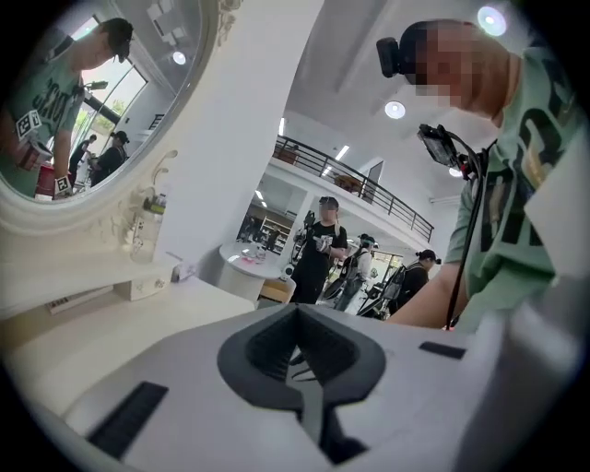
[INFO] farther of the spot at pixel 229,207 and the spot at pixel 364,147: spot at pixel 364,147
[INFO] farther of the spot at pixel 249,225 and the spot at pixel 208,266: spot at pixel 249,225
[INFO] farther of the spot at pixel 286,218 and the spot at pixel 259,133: spot at pixel 286,218
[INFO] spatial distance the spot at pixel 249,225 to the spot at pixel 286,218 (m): 1.5
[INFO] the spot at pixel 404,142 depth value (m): 3.8
